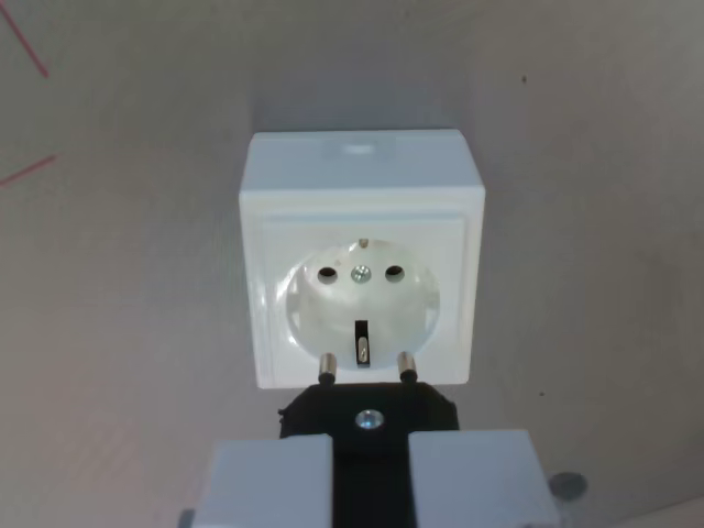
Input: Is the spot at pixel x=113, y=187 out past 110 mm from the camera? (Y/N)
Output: Y
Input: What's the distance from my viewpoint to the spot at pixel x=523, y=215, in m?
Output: 0.213 m
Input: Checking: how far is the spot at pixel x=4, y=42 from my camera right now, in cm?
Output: 18.5 cm
